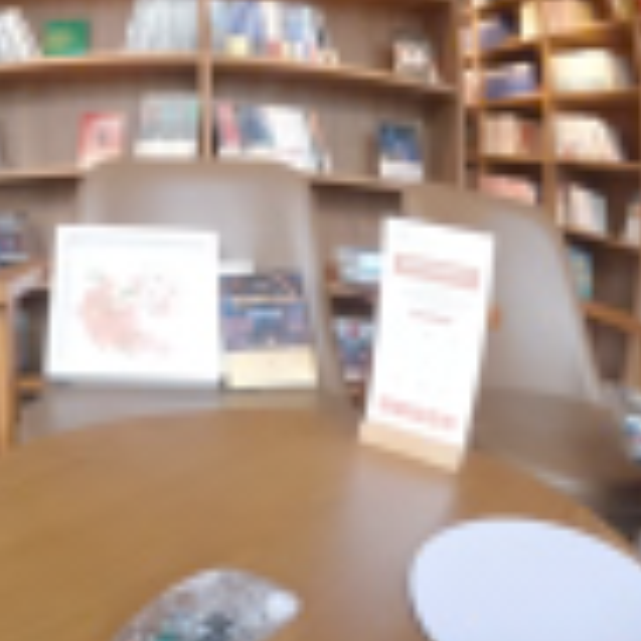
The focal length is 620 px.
The range from the camera to point column 102, row 306 is 1037 mm.
The range from the camera to point column 186, row 81 is 2110 mm.
The range from the camera to point column 426, row 461 is 587 mm.
The range from the camera to point column 59, row 59 is 1743 mm.
The range from the camera to point column 257, row 433 is 599 mm.
